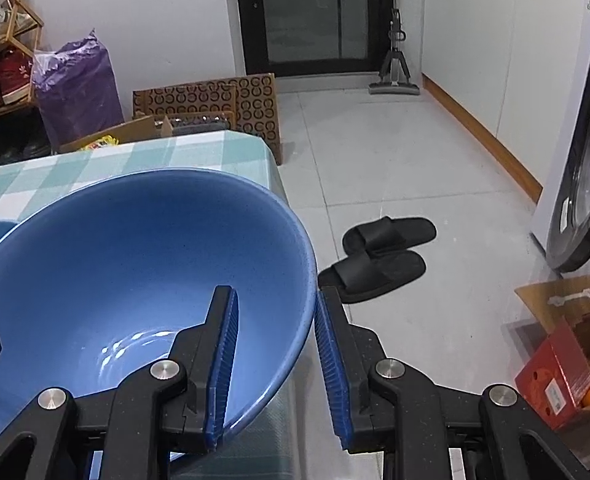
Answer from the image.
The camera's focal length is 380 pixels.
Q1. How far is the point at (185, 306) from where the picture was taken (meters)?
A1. The point at (185, 306) lies at roughly 0.206 m from the camera.

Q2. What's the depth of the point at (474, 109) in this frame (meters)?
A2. The range from the camera to the point at (474, 109) is 1.373 m.

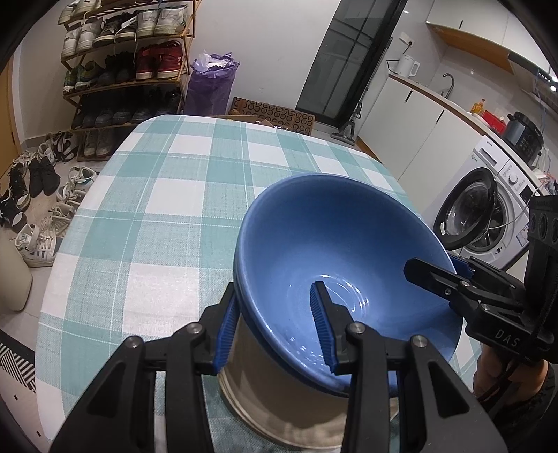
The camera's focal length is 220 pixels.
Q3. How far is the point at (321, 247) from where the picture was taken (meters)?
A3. The point at (321, 247) lies at roughly 0.194 m from the camera.

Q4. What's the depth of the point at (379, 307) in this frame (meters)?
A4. The range from the camera to the point at (379, 307) is 0.172 m.

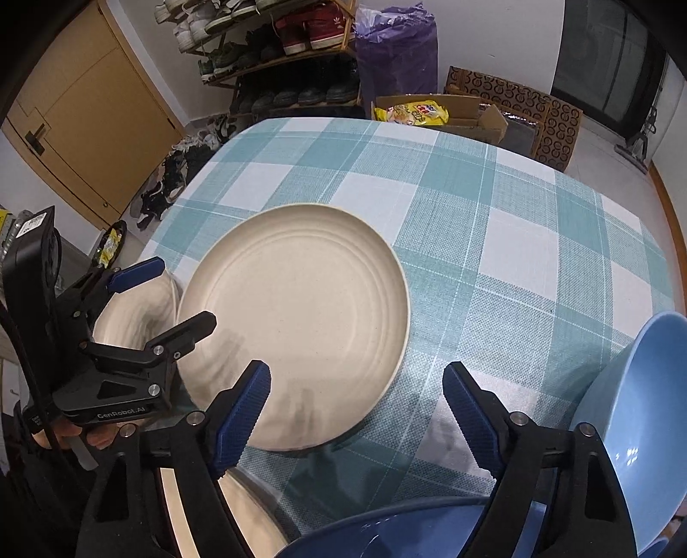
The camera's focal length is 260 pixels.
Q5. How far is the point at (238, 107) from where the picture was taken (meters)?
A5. The point at (238, 107) lies at roughly 0.836 m from the camera.

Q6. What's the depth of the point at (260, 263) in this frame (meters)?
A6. The range from the camera to the point at (260, 263) is 0.224 m.

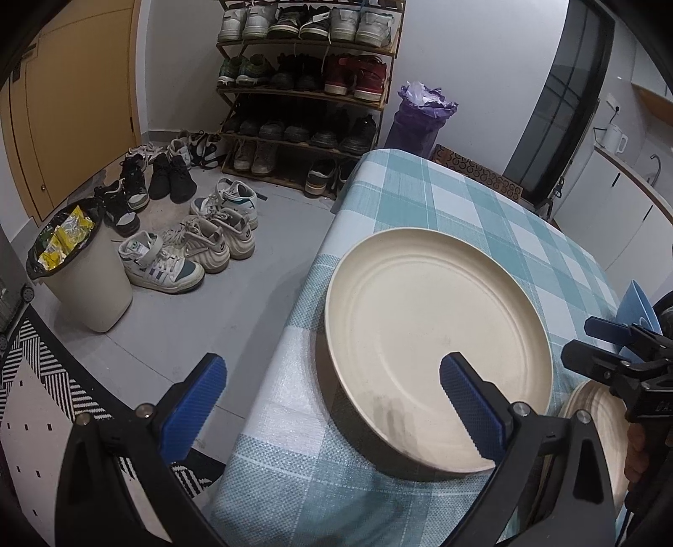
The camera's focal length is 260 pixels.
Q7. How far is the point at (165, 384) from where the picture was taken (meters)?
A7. The point at (165, 384) lies at roughly 0.480 m from the camera.

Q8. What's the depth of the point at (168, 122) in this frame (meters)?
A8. The range from the camera to the point at (168, 122) is 1.156 m.

